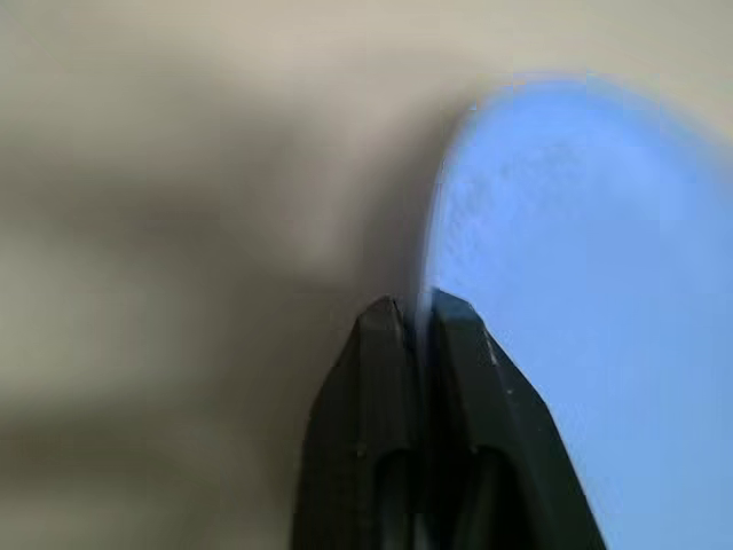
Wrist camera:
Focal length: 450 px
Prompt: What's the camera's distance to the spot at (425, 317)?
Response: 3.3 in

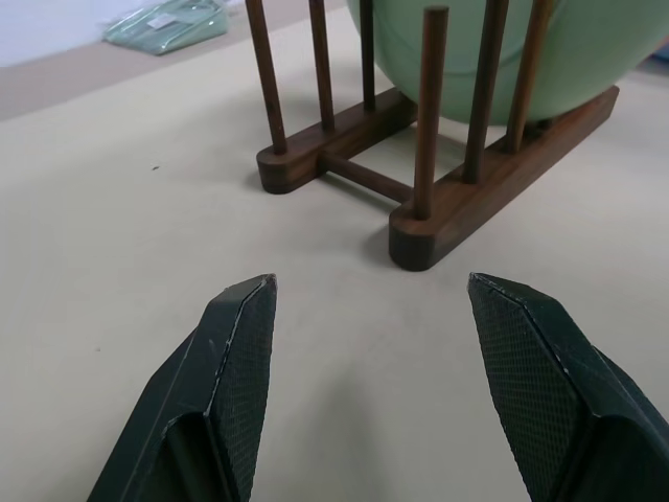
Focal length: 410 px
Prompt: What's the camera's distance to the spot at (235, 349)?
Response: 2.8 in

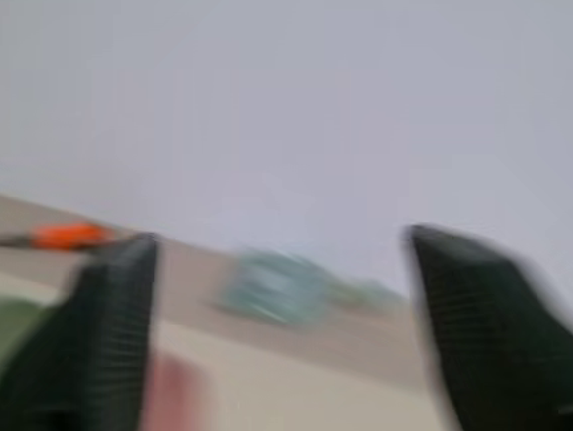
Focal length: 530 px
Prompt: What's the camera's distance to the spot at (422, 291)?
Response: 3.9 in

